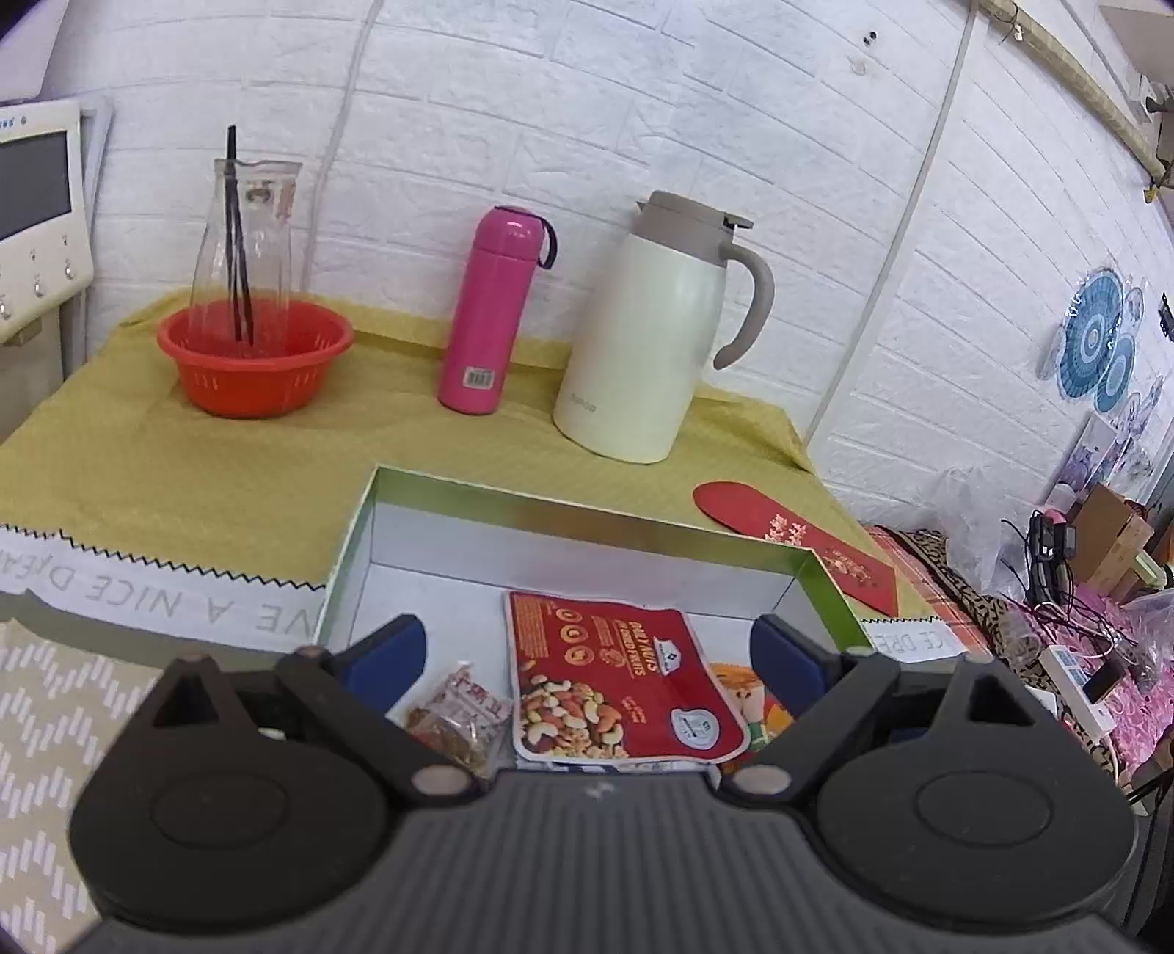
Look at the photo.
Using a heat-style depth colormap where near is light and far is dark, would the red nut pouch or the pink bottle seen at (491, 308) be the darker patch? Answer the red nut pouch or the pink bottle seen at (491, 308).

The pink bottle.

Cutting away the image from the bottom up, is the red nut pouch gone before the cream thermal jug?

Yes.

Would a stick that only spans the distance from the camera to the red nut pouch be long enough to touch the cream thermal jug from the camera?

No.

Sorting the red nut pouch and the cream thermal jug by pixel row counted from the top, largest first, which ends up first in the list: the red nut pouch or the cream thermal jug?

The red nut pouch.

